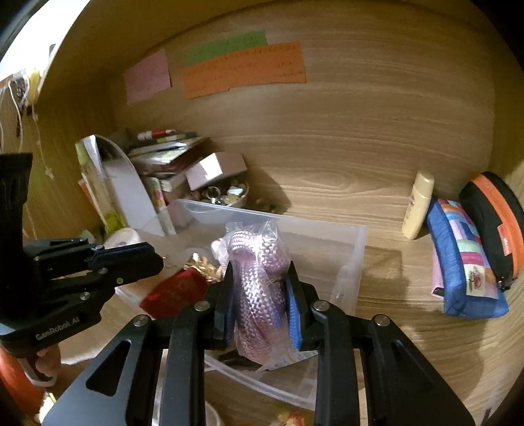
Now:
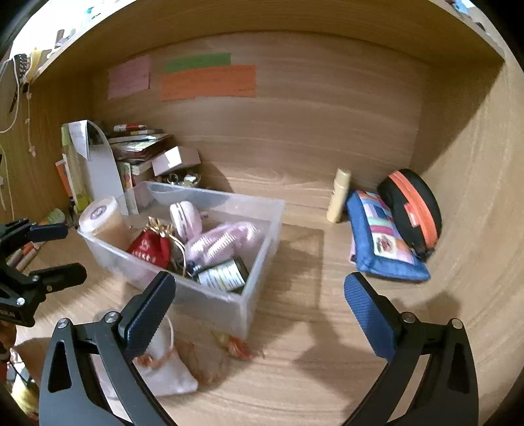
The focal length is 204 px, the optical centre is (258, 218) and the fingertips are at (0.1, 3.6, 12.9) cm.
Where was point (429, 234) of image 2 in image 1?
[519, 264]
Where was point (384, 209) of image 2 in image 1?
[470, 225]
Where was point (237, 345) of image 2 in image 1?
[297, 420]
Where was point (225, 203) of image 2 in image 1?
[285, 228]
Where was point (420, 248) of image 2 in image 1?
[508, 281]
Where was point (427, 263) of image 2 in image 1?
[507, 293]
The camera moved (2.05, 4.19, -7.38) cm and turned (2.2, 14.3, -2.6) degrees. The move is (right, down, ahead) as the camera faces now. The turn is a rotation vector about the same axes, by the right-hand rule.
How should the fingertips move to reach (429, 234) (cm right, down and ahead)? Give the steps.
Same point in image 1: (519, 264)
Lens distortion: too large to triangulate
Estimated depth ≈ 19.7 cm
Right of the camera ≈ 22.5 cm
Down from the camera ≈ 2.1 cm
From the fingertips = (right, down, depth) - fingertips = (22.5, 2.1, 19.7) - (0.1, 3.6, 12.9) = (22.4, -1.5, 6.8) cm
Would closing now pinch that exact spot? no
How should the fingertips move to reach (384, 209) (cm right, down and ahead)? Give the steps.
Same point in image 1: (470, 225)
Lens distortion: too large to triangulate
Estimated depth ≈ 29.2 cm
Right of the camera ≈ 21.0 cm
Down from the camera ≈ -1.5 cm
From the fingertips = (right, down, depth) - fingertips = (21.0, -1.5, 29.2) - (0.1, 3.6, 12.9) = (20.9, -5.1, 16.3) cm
Would closing now pinch that exact spot? no
